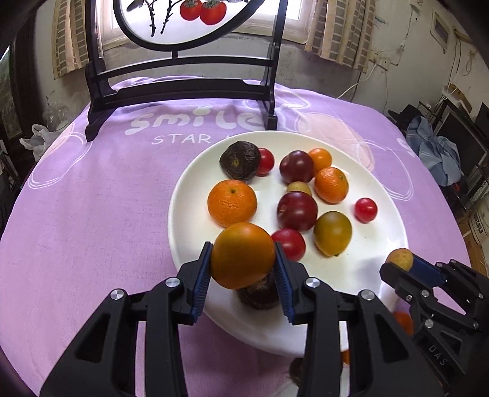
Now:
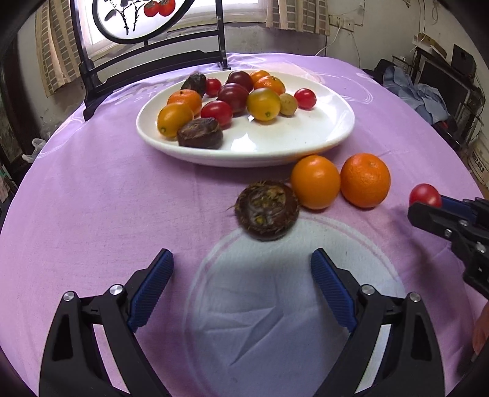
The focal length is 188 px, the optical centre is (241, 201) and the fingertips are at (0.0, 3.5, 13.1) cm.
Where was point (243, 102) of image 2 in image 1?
[311, 224]
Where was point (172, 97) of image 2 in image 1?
[222, 195]
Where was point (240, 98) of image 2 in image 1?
[309, 218]
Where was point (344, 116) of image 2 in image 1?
[398, 241]
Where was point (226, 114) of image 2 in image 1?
[300, 253]
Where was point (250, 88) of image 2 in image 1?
[310, 179]
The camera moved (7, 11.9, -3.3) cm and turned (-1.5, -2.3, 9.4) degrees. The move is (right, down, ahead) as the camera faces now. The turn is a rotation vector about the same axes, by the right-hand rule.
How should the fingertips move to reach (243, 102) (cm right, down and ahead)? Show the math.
Same point in image 1: (311, 224)
Lens distortion: too large to triangulate
Depth by eye ≈ 19.4 cm
Right of the camera ≈ 0.2 cm
Down from the camera ≈ -11.2 cm
Offset = (right, down, depth) − fingertips = (0.2, -11.2, 19.4) − (0.0, 3.5, 13.1) = (0.2, -14.7, 6.3) cm
Between the fingers? no
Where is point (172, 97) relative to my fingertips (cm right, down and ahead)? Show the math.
Same point in image 1: (222, 195)
Lens distortion: too large to triangulate
Depth by eye ≈ 19.1 cm
Right of the camera ≈ -8.3 cm
Down from the camera ≈ -12.5 cm
Offset = (right, down, depth) − fingertips = (-8.3, -12.5, 19.1) − (0.0, 3.5, 13.1) = (-8.3, -16.0, 6.0) cm
Between the fingers? no
